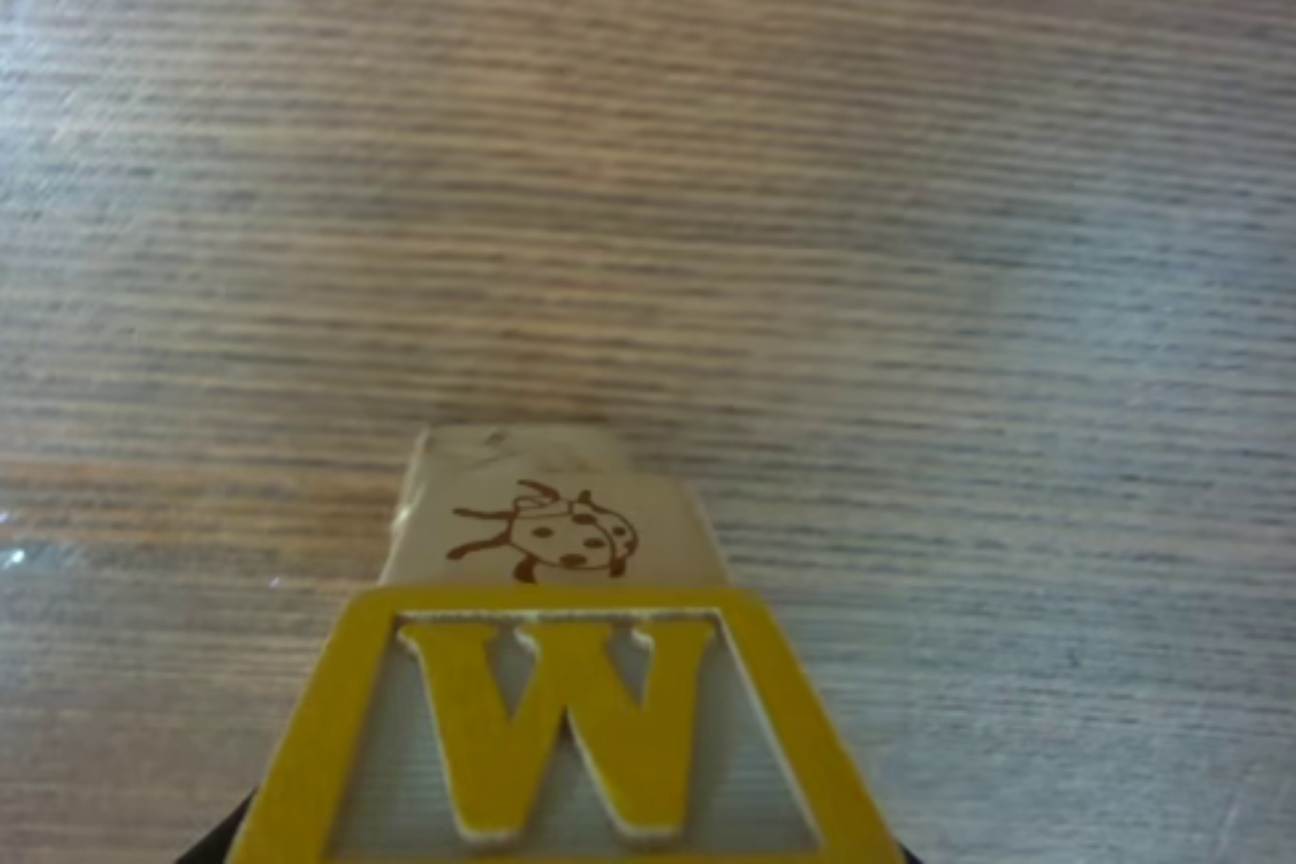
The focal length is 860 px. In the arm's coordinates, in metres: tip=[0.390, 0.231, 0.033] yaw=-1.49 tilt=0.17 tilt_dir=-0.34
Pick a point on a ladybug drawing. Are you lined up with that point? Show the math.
Ladybug drawing: pixel (568, 534)
Spot straight below the gripper: (538, 535)
Gap right in the picture: about 0.002 m
Gap up in the picture: about 0.022 m
Picture right, in the arm's axes = (cos(yaw), sin(yaw)) = (cos(-1.49), sin(-1.49)) = (0.081, -0.997)
Picture up, in the arm's axes = (-sin(yaw), cos(yaw)) = (0.997, 0.081)
Move = gap right * picture right + gap up * picture up = 0.002 * (0.081, -0.997) + 0.022 * (0.997, 0.081) = (0.022, 0.000) m
Target = tip + move = (0.390, 0.231) + (0.022, 0.000) = (0.412, 0.231) m
Distance to move = sqrt(0.022^2 + 0.000^2) = 0.022 m
Lined up (within 0.02 m)? 0.022 >= 0.02, so no
